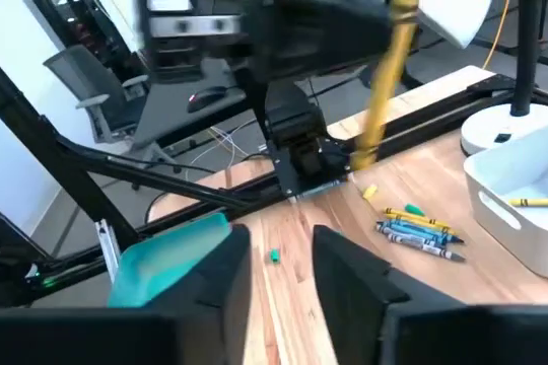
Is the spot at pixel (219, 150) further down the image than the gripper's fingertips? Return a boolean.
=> False
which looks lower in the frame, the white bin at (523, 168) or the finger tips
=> The finger tips
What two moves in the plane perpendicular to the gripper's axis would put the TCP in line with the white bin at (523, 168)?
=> 0.321 m right and 0.070 m down
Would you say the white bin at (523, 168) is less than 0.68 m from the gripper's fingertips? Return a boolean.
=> True
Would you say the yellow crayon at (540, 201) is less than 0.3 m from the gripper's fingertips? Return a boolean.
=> False
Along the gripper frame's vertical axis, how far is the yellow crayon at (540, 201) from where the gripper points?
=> 0.101 m down
